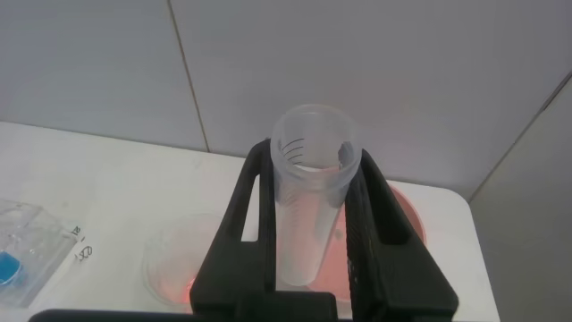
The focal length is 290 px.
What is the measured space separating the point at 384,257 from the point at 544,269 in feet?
1.465

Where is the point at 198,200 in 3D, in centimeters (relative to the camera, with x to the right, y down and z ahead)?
(-11.6, 5.0, 39.6)

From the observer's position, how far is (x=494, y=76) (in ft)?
0.950

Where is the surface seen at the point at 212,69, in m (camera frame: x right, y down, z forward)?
(-0.087, -0.115, 0.351)

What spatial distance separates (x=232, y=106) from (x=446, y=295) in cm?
35.4

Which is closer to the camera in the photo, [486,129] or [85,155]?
[486,129]

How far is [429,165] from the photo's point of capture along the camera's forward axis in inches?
15.40

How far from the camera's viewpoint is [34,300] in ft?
1.011

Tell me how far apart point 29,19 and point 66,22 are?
0.051 m

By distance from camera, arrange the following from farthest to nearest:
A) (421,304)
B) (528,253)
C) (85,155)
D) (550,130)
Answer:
(85,155)
(528,253)
(550,130)
(421,304)

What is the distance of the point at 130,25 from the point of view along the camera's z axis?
1.082ft

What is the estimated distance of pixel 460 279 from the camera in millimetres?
324

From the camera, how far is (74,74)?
1.317ft

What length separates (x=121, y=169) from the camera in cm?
43.6

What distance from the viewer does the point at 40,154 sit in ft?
1.516

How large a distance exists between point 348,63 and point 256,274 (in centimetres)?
28.5

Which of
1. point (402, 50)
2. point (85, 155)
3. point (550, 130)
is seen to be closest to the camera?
point (402, 50)

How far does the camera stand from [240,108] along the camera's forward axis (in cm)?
38.6

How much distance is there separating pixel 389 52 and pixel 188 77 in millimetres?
240

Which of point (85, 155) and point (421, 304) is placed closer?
point (421, 304)

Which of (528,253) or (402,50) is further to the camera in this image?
(528,253)

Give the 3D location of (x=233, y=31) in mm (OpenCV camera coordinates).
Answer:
(-54, -142, 310)

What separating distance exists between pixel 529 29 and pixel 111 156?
1.776ft
